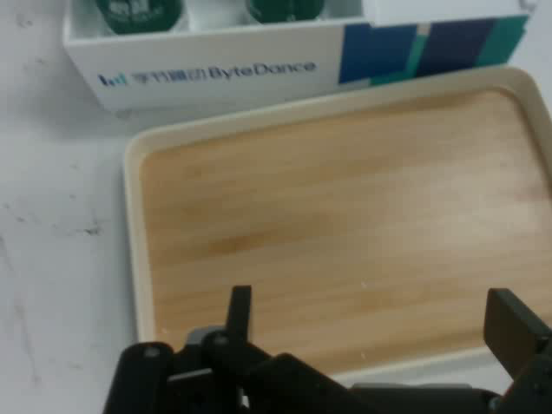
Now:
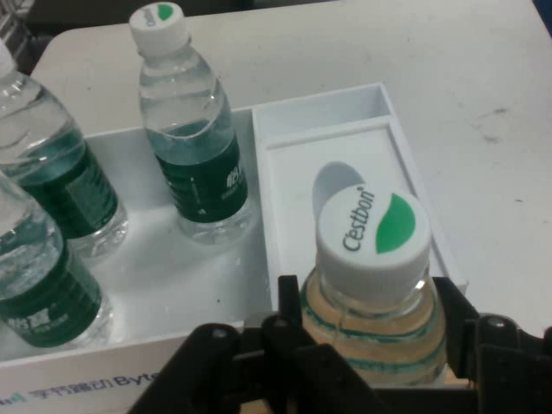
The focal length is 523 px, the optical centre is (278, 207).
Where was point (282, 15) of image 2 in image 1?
out of view
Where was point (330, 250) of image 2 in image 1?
out of view
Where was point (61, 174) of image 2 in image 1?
out of view
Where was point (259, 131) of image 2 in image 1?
out of view
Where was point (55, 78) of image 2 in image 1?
out of view
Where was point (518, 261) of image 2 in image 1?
out of view
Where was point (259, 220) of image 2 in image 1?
out of view
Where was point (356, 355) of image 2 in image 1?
out of view
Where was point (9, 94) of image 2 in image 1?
out of view
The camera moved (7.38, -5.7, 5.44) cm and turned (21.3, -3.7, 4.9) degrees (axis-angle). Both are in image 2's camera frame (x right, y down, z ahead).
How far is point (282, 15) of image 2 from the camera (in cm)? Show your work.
In image 1: out of view, so can't triangulate
Estimated depth ≈ 65.1 cm
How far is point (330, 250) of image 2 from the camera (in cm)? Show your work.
In image 1: out of view, so can't triangulate
Estimated depth ≈ 13.9 cm
